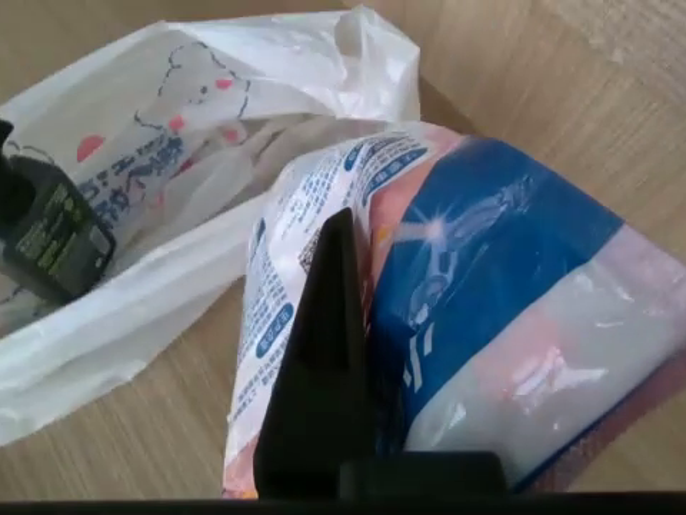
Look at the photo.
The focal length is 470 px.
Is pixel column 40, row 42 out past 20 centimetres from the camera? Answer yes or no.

yes

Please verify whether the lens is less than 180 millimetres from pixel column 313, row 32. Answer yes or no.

no

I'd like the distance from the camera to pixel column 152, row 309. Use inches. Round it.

approximately 10 inches

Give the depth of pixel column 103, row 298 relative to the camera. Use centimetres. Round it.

approximately 24 centimetres

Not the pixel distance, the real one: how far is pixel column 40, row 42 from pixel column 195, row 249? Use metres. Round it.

approximately 0.36 metres

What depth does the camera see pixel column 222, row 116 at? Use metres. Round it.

approximately 0.36 metres

